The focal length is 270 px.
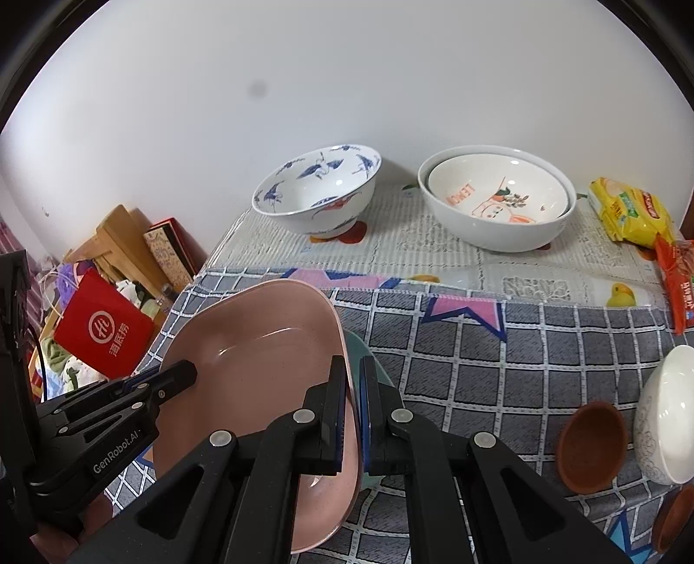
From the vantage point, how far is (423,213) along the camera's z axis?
1.147 ft

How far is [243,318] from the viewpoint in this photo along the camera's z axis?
0.170 m

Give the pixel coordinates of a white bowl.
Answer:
(663,416)

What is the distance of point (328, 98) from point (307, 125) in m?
0.060

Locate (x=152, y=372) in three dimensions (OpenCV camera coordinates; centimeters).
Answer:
(-13.5, 5.1, 13.7)

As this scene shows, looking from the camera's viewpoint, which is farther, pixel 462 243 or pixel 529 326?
pixel 462 243

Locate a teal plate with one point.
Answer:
[353, 349]

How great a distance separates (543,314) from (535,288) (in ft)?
0.100

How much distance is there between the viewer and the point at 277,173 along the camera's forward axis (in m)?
0.371

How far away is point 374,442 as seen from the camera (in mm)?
70

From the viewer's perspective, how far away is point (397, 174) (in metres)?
0.395

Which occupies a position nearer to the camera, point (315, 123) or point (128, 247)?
point (315, 123)

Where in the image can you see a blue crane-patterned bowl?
[316,195]

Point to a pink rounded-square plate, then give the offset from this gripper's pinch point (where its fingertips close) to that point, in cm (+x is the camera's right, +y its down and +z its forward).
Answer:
(255, 381), offset (-6.3, 1.8, 2.7)

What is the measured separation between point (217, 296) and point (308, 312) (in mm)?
244

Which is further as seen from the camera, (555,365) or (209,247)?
(209,247)

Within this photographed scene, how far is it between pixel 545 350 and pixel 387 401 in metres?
0.189

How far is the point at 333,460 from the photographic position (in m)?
0.065

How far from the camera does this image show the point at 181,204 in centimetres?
55.3

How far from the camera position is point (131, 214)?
0.579m

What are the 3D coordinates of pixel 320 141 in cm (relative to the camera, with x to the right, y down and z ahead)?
(-5.2, -25.0, 38.0)

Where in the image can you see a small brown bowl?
(591, 446)
